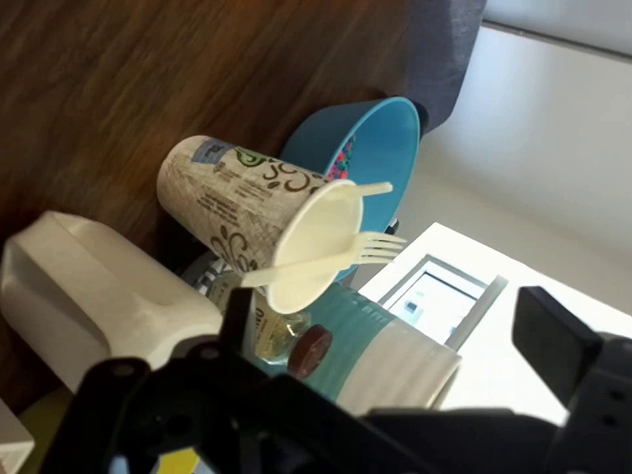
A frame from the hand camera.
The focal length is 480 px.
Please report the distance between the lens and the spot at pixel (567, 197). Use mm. The depth is 1700 millimeters.
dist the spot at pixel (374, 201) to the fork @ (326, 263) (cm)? Roughly 21.5 centimeters.
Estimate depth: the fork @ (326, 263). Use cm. The fork @ (326, 263) sits about 30.9 centimeters away.
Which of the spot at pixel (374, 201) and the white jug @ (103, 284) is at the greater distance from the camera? I'd go with the spot at pixel (374, 201).
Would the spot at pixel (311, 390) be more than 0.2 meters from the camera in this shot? no
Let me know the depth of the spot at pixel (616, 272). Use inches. The camera is 62.4 inches from the spot at pixel (616, 272).
